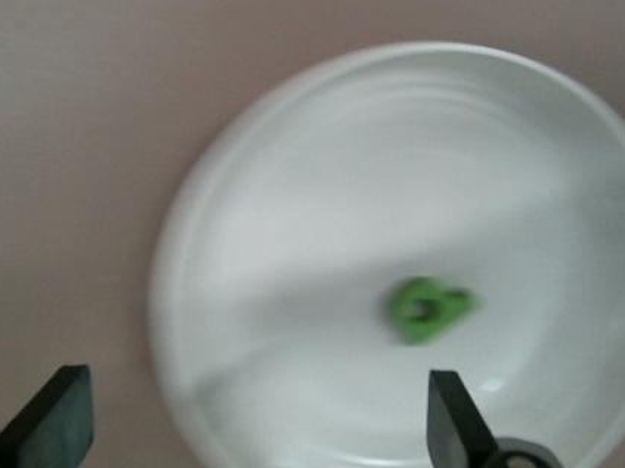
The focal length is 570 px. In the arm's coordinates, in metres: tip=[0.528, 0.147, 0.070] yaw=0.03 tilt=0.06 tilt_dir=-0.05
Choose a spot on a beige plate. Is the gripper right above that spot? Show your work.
Beige plate: pixel (299, 263)
Where the gripper would land: (264, 306)
Offset right in the image ≈ 0.014 m
Offset up in the image ≈ 0.017 m
Image right, in the arm's axes = (cos(yaw), sin(yaw)) = (cos(0.03), sin(0.03)) = (1.000, 0.030)
Image up, in the arm's axes = (-sin(yaw), cos(yaw)) = (-0.030, 1.000)
Move = offset right · image right + offset up · image up = 0.014 · (1.000, 0.030) + 0.017 · (-0.030, 1.000) = (0.013, 0.017) m
New position = tip + move = (0.528, 0.147) + (0.013, 0.017) = (0.541, 0.164) m
Length of the move = √(0.013² + 0.017²) = 0.021 m
Lined up (within 0.02 m)? 0.021 ≥ 0.02, so no
